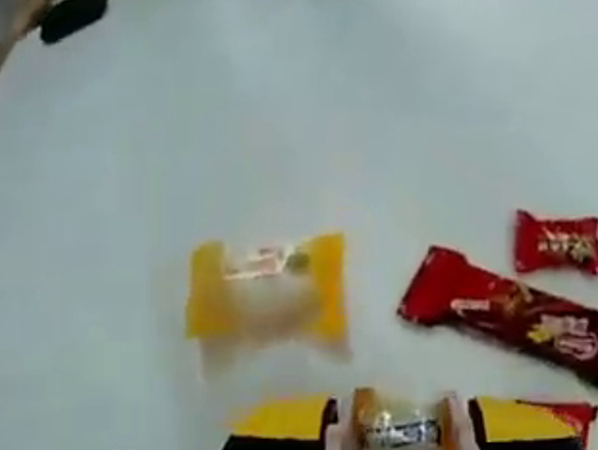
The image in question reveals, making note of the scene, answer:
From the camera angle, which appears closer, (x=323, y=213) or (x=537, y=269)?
(x=537, y=269)

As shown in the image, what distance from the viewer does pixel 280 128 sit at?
0.233 metres

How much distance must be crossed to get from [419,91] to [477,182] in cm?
7.5

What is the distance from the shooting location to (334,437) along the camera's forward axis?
0.265 ft

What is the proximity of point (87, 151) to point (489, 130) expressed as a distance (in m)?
0.263

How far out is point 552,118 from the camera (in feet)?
0.660

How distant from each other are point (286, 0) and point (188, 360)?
29.6cm

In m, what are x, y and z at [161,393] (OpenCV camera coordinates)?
(-0.064, 0.072, 0.163)

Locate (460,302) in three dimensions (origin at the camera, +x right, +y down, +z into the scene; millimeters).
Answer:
(61, 31, 148)

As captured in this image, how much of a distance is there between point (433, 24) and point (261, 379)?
26.7 centimetres

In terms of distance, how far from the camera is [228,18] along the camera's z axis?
0.322 m

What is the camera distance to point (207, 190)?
0.714 feet

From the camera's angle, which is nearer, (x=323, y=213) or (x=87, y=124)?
(x=323, y=213)

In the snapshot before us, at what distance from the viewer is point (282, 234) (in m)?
0.194

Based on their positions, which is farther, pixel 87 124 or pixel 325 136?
pixel 87 124

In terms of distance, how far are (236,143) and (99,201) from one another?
93mm

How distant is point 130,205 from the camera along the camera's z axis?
0.224 m

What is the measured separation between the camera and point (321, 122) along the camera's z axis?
0.229 metres

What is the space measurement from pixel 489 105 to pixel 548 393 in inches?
6.50

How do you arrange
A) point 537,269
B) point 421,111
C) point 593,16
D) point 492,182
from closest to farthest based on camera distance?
1. point 537,269
2. point 492,182
3. point 421,111
4. point 593,16

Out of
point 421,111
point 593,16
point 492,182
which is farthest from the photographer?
point 593,16

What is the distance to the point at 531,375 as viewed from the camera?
0.135m

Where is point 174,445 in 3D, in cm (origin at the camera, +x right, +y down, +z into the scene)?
(-5.8, 9.1, 15.0)
